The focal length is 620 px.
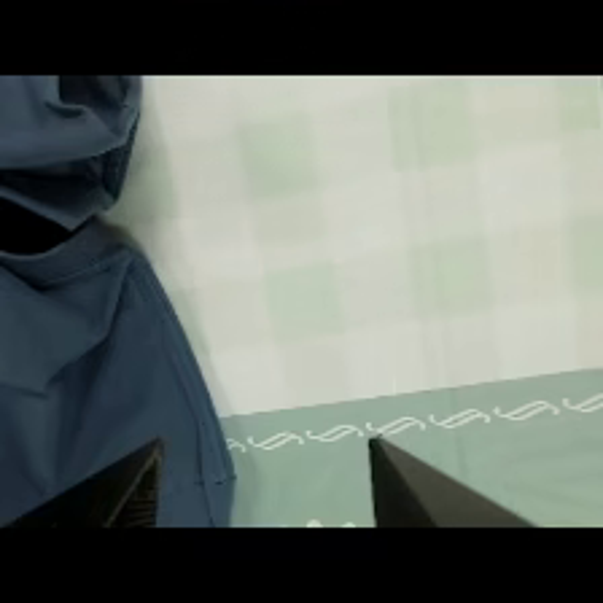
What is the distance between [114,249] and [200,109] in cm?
9.3

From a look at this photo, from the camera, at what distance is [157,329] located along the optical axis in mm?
367

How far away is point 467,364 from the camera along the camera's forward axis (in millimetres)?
355

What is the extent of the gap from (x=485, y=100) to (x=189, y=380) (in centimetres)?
22.2

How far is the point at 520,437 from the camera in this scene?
362mm

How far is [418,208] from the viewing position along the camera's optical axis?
0.34 m

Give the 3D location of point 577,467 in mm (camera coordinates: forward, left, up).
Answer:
(361, -184, -77)

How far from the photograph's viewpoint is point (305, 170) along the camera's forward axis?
13.28 inches

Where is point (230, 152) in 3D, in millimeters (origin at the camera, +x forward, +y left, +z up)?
(341, 18, 101)

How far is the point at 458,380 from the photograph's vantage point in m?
0.36

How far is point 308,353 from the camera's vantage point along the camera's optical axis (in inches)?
14.48

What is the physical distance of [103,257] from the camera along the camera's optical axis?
35.6cm

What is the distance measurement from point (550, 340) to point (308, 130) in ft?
0.58

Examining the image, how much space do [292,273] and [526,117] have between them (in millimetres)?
145

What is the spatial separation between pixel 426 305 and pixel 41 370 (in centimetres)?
22.5

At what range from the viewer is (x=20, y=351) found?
355 mm

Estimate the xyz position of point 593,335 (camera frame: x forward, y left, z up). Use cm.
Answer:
(34.0, -18.2, 0.0)

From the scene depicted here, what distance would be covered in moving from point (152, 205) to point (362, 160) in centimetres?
12.2
